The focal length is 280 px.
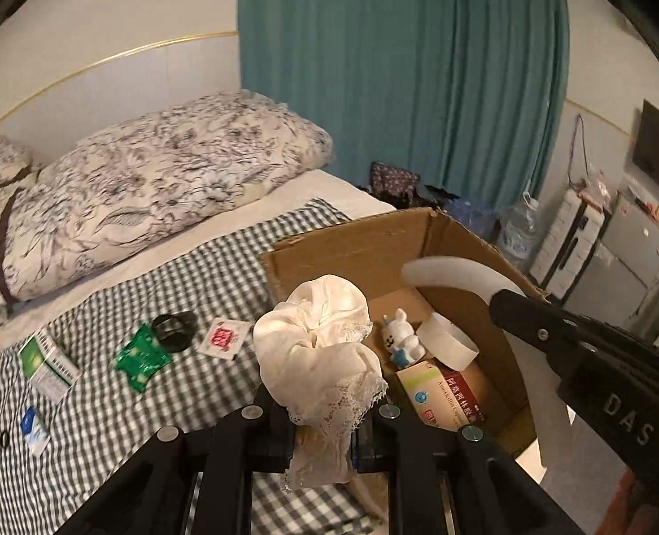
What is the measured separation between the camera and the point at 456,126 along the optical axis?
182.2cm

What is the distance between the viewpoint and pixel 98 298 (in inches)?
15.62

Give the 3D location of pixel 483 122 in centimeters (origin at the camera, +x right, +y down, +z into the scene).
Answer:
(113.4, -108.7, 160.5)

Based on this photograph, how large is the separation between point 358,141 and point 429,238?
1.561 meters

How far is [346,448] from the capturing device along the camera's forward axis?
74 millimetres

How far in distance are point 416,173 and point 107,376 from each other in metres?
2.290

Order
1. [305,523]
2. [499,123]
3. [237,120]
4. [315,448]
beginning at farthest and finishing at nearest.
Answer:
[499,123] → [237,120] → [305,523] → [315,448]

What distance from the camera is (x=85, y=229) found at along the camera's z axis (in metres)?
0.392

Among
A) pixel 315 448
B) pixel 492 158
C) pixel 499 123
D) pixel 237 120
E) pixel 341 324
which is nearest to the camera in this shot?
pixel 315 448

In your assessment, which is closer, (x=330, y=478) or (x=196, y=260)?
(x=330, y=478)

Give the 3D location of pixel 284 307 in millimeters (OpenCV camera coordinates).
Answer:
(-18, 16, 109)

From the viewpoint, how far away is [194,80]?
35.54 inches

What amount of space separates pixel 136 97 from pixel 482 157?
217.9 cm

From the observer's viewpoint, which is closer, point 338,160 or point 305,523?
point 305,523

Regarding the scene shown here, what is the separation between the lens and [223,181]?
23.32 inches

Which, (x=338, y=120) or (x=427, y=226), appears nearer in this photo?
(x=427, y=226)

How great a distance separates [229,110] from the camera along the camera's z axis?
701 mm

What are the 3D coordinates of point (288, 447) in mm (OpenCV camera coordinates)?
(-11, 49, 64)

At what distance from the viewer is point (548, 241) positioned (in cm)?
113.9

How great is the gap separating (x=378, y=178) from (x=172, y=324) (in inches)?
72.48

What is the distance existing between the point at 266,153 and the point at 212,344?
0.524 metres

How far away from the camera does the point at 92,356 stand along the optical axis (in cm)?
30.8

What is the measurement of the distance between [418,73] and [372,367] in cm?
211.0
